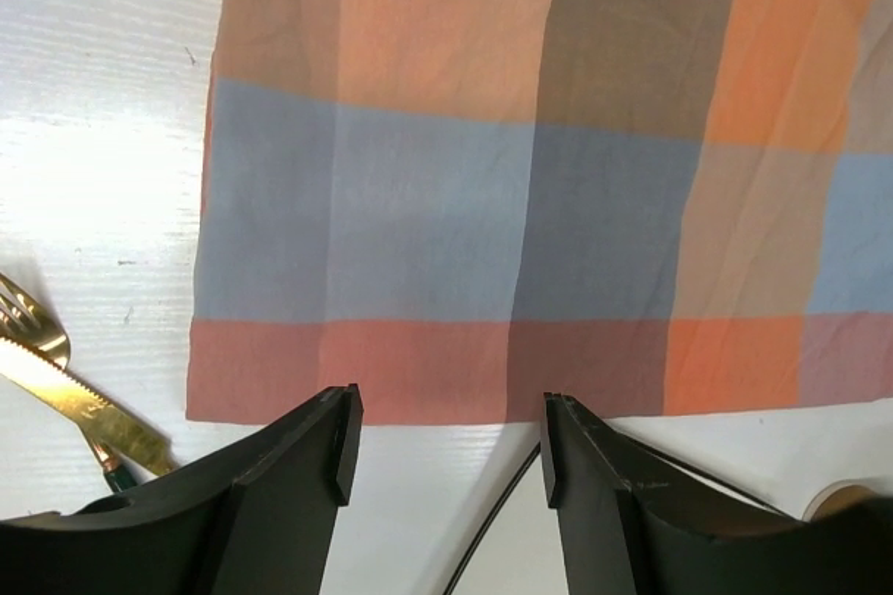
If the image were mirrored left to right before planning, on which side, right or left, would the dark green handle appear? Right.
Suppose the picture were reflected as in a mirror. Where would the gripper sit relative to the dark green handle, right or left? Left.
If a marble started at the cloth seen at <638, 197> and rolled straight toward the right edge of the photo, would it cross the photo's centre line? No.
